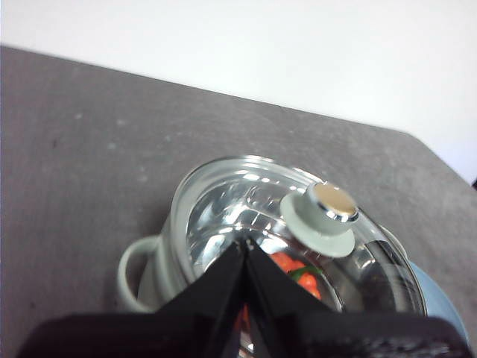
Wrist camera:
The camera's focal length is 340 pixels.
1. My fingers need to get to the pumpkin at (302, 272). Left or right, up or down, forward or back, by how much each?
right: 5.9 cm; down: 13.9 cm; forward: 17.6 cm
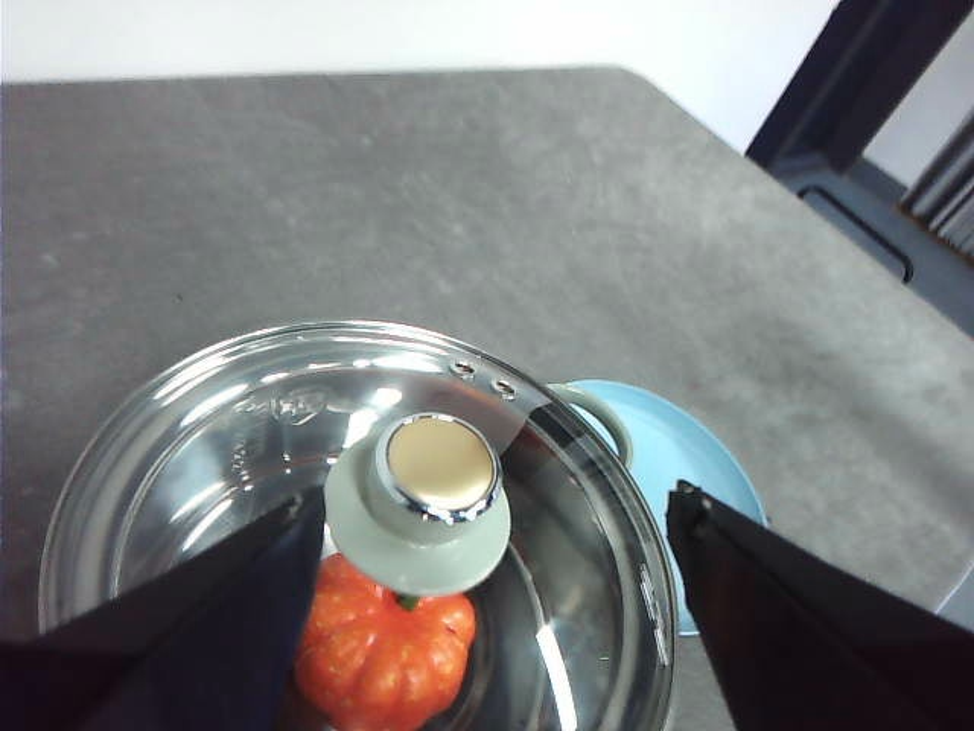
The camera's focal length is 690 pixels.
2. My fingers need to get to the orange-red pumpkin at (382, 648). Left or right, up or down, forward or back, by how much each?
left: 4.6 cm; down: 13.1 cm; forward: 10.5 cm
